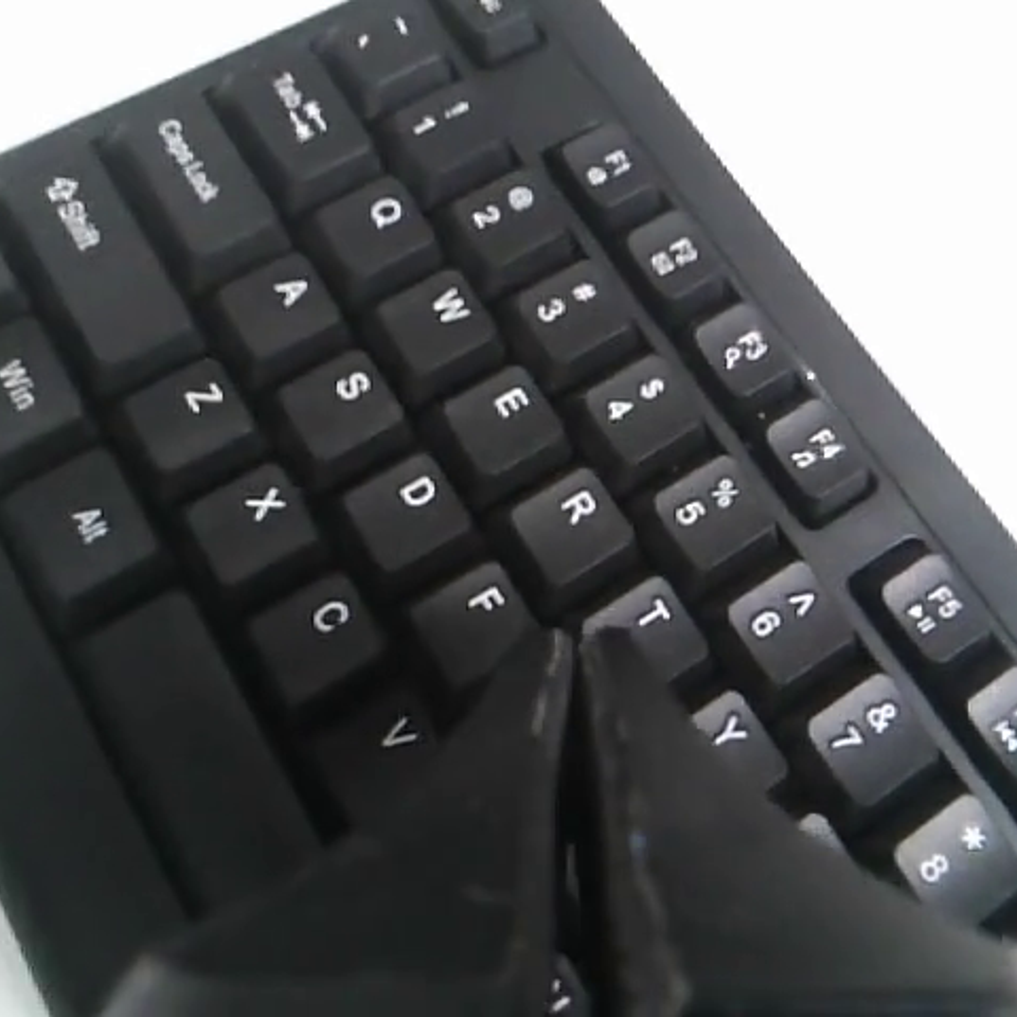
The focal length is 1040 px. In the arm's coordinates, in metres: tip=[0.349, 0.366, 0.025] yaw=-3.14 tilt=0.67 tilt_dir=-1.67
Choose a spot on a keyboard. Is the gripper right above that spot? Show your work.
Keyboard: at (376, 433)
Going straight down, the gripper lands at: (555, 766)
Offset right in the image ~ -0.027 m
Offset up in the image ~ 0.046 m
Image right, in the arm's axes = (cos(yaw), sin(yaw)) = (cos(-3.14), sin(-3.14)) = (-1.000, -0.002)
Image up, in the arm's axes = (-sin(yaw), cos(yaw)) = (0.002, -1.000)
Move = offset right * image right + offset up * image up = -0.027 * (-1.000, -0.002) + 0.046 * (0.002, -1.000) = (0.027, -0.046) m
Target = tip + move = (0.349, 0.366) + (0.027, -0.046) = (0.376, 0.320) m
Distance to move = sqrt(0.027**2 + (-0.046)**2) = 0.053 m
Lined up (within 0.02 m)? 0.053 >= 0.02, so no
